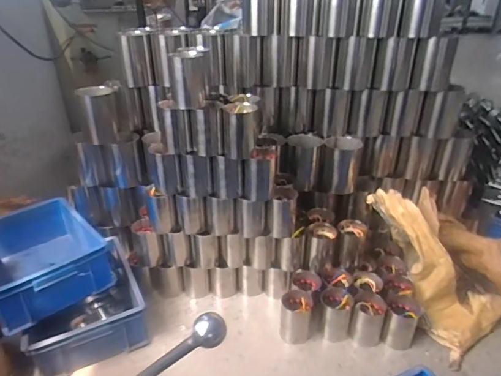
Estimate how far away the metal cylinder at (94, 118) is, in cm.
120.8
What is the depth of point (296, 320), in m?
1.05
